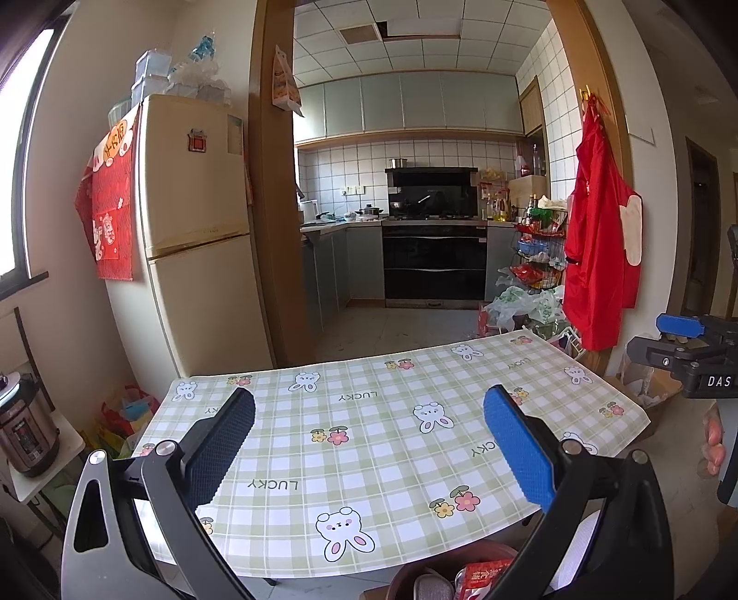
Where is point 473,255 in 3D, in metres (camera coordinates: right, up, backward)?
(0.903, 0.436, -2.280)

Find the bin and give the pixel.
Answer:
(415, 567)

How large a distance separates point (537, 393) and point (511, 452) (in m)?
0.64

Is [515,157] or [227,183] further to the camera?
[515,157]

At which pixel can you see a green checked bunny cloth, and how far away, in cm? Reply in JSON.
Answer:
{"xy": [369, 443], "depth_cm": 51.1}

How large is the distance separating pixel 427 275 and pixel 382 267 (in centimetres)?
40.3

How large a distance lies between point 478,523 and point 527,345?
0.65 m

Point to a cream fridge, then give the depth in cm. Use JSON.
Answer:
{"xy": [193, 230], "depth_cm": 74.0}

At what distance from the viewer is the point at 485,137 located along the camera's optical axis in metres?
2.22

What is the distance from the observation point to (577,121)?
1.05 metres

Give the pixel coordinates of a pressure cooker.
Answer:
[23,429]

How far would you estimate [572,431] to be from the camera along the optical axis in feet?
1.45

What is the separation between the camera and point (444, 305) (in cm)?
248.9

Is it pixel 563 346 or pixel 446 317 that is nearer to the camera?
pixel 563 346

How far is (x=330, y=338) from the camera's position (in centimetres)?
206.3

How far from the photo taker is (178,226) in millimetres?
680

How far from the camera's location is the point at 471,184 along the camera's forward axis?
2.45m

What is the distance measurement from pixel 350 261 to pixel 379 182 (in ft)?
3.11

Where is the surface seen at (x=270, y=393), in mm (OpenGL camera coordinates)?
(-247, -224, -676)

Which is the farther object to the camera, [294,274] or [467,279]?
[467,279]

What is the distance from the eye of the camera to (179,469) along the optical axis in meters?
0.06
